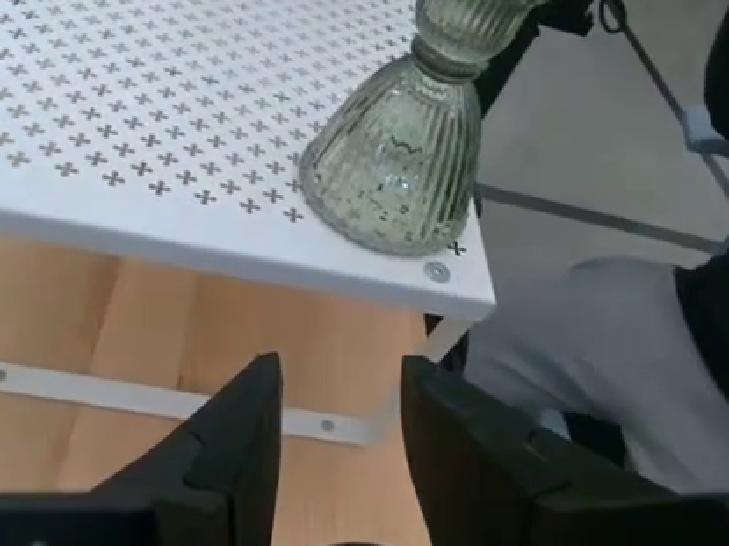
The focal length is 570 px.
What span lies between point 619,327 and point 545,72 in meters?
2.250

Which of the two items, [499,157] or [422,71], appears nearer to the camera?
[422,71]

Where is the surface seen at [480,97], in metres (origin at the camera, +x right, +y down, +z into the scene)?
(0.160, -0.247, 0.833)

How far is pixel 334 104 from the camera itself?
10.52 inches

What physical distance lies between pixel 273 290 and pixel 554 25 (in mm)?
617

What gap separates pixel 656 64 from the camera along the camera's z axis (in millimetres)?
3115

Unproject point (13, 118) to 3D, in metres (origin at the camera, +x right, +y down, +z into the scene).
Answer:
(-0.131, -0.058, 0.198)

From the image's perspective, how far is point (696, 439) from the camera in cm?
64.7

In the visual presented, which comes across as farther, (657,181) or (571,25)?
(657,181)

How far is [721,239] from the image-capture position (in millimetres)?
2293

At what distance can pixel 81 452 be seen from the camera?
0.260 m

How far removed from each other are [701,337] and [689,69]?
3.026m

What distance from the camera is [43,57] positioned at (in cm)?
22.3

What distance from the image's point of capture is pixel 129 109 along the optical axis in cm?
22.2

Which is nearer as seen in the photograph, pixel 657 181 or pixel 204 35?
pixel 204 35

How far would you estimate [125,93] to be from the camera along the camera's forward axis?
0.226 meters

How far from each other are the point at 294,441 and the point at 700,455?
0.528m

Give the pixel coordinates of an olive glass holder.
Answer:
(410, 141)

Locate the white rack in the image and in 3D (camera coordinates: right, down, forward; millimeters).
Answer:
[130,123], at (-93, -60, 217)
